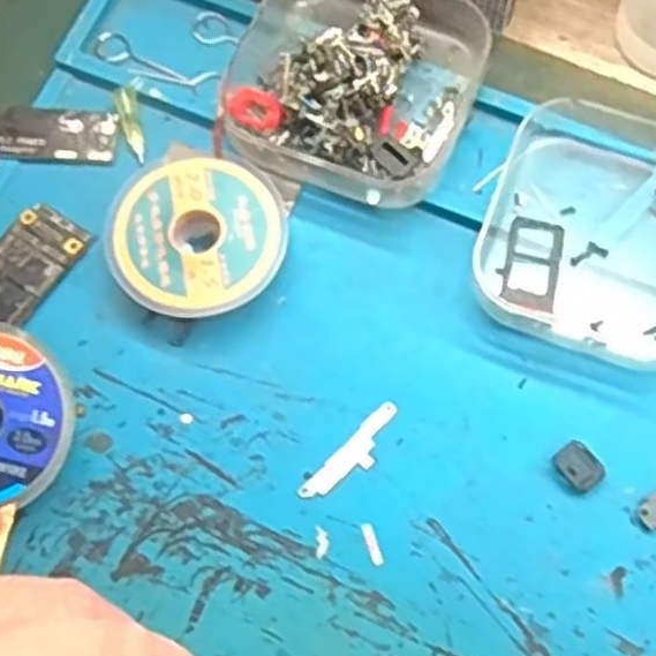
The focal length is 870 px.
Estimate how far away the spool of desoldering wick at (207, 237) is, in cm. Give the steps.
Endpoints: (105, 236), (288, 236)
Real size ~ 4.8 cm
Size in the image = 288 - 105 = 183 px
Distance = focal length * real size / size in the image = 870 * 4.8 / 183 = 22.8 cm
